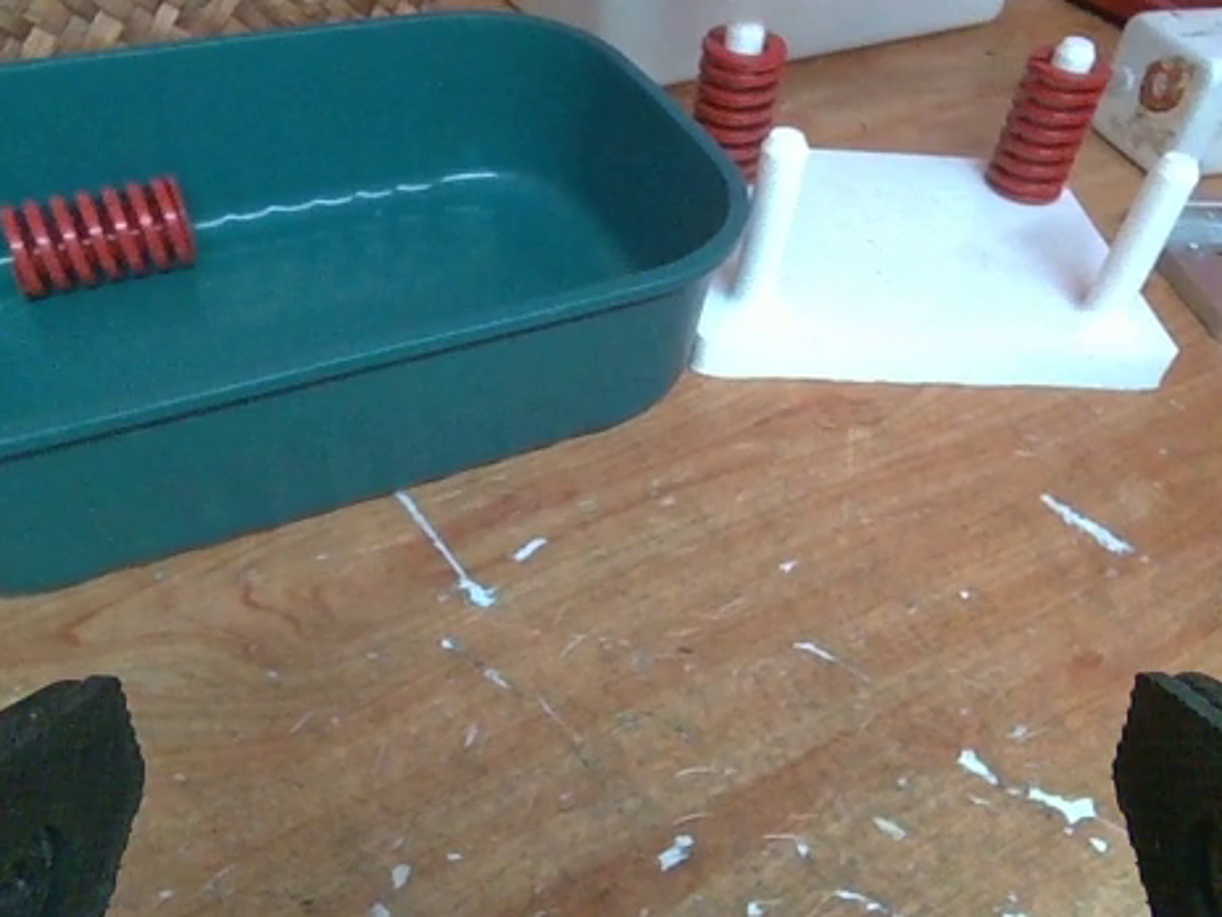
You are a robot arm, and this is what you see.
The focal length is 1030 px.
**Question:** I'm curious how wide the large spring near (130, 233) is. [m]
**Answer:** 0.028 m

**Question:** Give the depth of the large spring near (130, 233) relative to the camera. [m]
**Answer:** 0.317 m

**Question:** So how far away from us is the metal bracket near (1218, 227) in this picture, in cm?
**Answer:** 40.1 cm

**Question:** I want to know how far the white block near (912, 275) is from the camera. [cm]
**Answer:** 35.2 cm

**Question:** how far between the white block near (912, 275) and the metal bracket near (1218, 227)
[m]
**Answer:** 0.146 m

